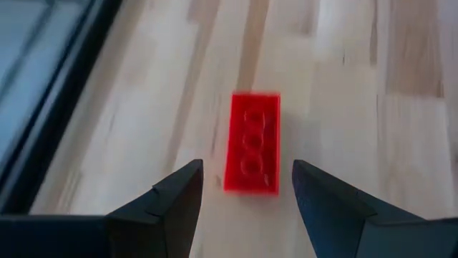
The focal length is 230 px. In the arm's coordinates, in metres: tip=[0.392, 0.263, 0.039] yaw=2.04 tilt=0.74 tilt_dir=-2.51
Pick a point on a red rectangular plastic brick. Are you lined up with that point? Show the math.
Red rectangular plastic brick: pixel (252, 175)
Where the gripper would land, going straight down: (255, 181)
Offset right in the picture ≈ -0.002 m
Offset up in the picture ≈ 0.003 m
Picture right, in the arm's axes = (cos(yaw), sin(yaw)) = (cos(2.04), sin(2.04)) = (-0.452, 0.892)
Picture up, in the arm's axes = (-sin(yaw), cos(yaw)) = (-0.892, -0.452)
Move = offset right × picture right + offset up × picture up = -0.002 × (-0.452, 0.892) + 0.003 × (-0.892, -0.452) = (-0.002, -0.003) m
Target = tip + move = (0.392, 0.263) + (-0.002, -0.003) = (0.390, 0.260) m
Distance to move = √((-0.002)² + (-0.003)²) = 0.004 m
Lined up (within 0.02 m)? 0.004 < 0.02, so yes
